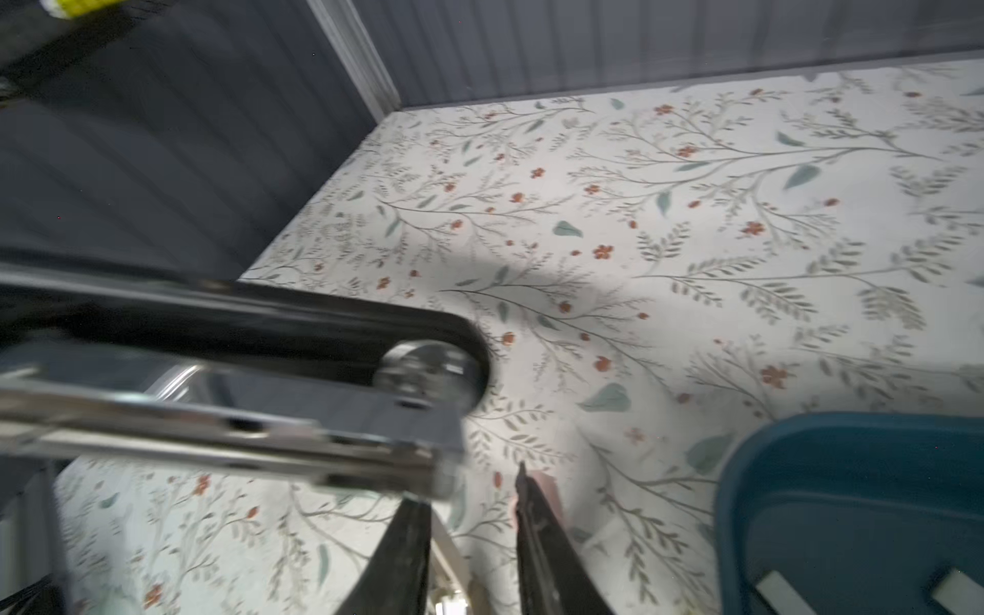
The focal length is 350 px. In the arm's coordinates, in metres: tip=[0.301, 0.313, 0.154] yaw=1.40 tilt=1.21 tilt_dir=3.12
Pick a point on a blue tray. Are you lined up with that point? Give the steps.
Blue tray: pixel (848, 505)
Spot straight below the gripper: (561, 558)
Error right in the picture ≈ 0.139 m
Error up in the picture ≈ 0.013 m
Picture right, in the arm's axes = (cos(yaw), sin(yaw)) = (cos(1.40), sin(1.40)) = (0.170, 0.985)
Picture up, in the arm's axes = (-sin(yaw), cos(yaw)) = (-0.985, 0.170)
Move = error right * picture right + error up * picture up = 0.139 * (0.170, 0.985) + 0.013 * (-0.985, 0.170) = (0.011, 0.139) m
Target = tip + move = (0.301, 0.313) + (0.011, 0.139) = (0.312, 0.452) m
Distance to move = sqrt(0.011^2 + 0.139^2) = 0.139 m
Lined up (within 0.02 m)? 0.139 >= 0.02, so no
